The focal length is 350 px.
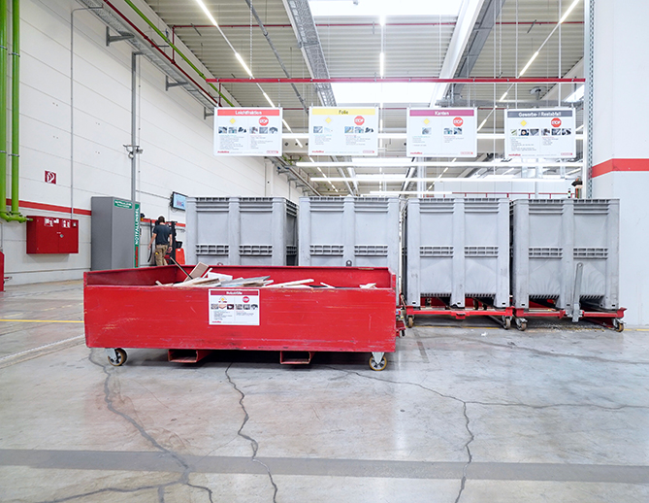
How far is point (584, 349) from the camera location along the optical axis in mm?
3973

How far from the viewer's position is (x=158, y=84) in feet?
40.4

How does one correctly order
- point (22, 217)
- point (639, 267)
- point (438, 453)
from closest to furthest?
1. point (438, 453)
2. point (639, 267)
3. point (22, 217)

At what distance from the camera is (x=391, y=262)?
4.93 metres

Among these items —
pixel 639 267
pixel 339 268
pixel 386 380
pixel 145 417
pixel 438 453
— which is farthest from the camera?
pixel 639 267

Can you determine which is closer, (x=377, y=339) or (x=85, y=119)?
(x=377, y=339)

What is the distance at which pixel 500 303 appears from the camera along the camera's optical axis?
16.3 ft

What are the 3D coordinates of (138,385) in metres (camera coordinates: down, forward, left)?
(1.11, 2.89, 1.55)

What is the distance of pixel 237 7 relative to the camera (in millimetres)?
9602

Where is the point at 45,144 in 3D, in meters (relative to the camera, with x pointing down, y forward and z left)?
(-2.58, 8.37, 6.72)

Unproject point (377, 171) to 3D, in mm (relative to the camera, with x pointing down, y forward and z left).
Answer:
(-5376, 23359, -3584)

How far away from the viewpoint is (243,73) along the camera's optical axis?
14164mm

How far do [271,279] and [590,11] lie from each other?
657cm

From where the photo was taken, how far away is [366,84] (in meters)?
11.6

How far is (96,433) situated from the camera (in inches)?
84.4

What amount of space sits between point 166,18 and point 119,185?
17.9 ft

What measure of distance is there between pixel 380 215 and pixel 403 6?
7.02m

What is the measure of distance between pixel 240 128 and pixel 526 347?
714cm

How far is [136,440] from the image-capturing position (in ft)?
6.79

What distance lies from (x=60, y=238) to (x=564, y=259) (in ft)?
35.3

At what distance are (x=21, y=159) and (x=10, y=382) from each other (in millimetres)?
7248

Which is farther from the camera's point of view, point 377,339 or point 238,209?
point 238,209

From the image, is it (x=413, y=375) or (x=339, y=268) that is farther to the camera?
(x=339, y=268)
